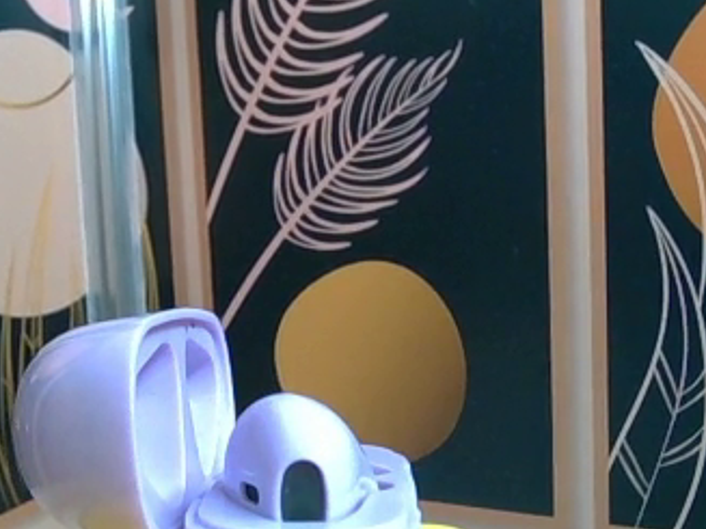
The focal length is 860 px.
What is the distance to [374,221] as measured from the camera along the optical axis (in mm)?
724

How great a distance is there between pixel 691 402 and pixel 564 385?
91 millimetres

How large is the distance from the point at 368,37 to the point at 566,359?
30.4cm

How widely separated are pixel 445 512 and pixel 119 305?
1.179 feet

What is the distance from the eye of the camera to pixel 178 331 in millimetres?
83

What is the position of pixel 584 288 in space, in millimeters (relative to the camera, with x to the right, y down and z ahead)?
(175, 18, 662)

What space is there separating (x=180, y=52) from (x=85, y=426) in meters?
0.749

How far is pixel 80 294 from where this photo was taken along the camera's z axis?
80.0 centimetres

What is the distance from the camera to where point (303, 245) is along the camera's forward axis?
754 mm

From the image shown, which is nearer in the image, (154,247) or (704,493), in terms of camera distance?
(704,493)

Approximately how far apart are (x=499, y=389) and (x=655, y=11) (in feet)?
1.006

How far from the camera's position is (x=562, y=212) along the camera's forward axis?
66.2cm

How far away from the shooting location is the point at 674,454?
2.132 feet

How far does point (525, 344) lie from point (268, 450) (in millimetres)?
632

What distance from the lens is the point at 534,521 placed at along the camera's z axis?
2.284 ft

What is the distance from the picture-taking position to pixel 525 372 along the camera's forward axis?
688mm

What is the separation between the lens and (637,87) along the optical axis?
63.0 cm

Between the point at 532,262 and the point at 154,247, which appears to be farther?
the point at 154,247

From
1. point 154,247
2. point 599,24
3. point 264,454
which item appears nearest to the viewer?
point 264,454

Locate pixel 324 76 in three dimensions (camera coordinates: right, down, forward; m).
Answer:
(-0.025, -0.159, 0.725)

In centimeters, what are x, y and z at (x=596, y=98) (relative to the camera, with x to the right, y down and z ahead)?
(17.9, -12.3, 64.2)

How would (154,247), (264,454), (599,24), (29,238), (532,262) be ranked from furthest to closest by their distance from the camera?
(154,247) → (29,238) → (532,262) → (599,24) → (264,454)

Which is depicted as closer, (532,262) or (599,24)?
(599,24)
